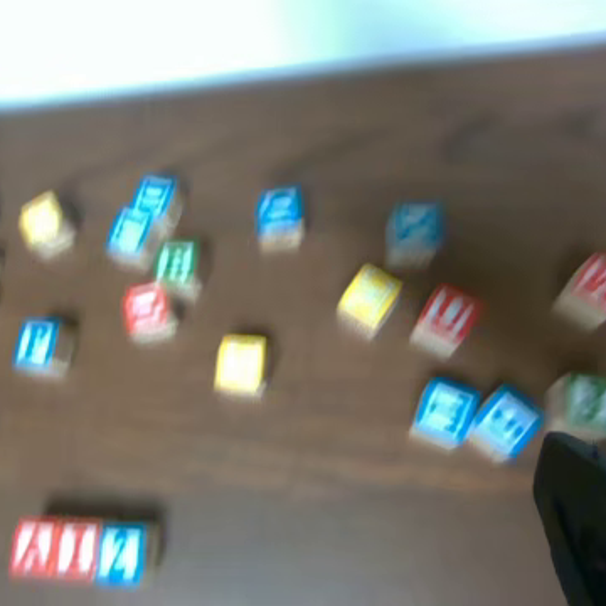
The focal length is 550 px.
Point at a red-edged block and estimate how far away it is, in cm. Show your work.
Location: (451, 310)
Endpoints: (431, 352), (461, 292)
Size in the image = sqrt((461 - 431)**2 + (352 - 292)**2) = 67 px
Real size ~ 4.6 cm
Distance from the camera = focal length * real size / size in the image = 550 * 4.6 / 67 = 37.8 cm
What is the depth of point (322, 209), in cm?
43.4
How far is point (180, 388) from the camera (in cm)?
40.5
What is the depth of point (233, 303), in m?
0.42
